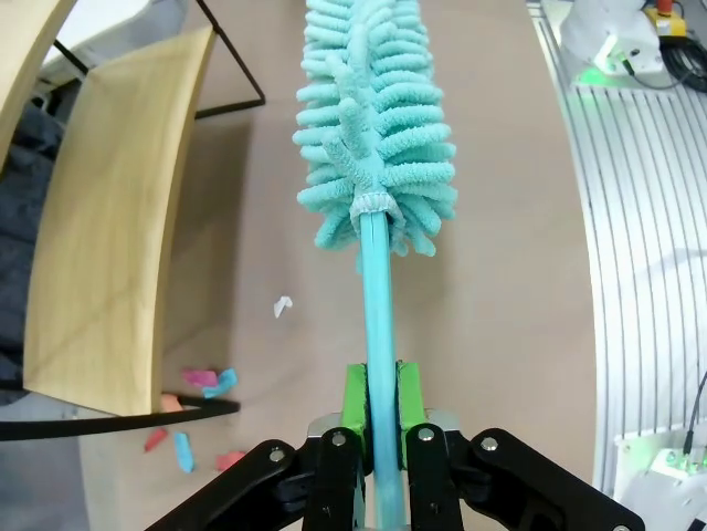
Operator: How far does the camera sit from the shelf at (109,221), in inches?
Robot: 12.8 inches.
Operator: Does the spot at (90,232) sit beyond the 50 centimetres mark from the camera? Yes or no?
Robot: No.
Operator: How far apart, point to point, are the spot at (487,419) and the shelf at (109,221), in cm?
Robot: 41.9 centimetres.
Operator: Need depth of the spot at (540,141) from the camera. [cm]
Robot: 43.2 centimetres.
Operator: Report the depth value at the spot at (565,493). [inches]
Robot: 2.9 inches.
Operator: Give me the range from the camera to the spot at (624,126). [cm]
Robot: 55.8 centimetres.
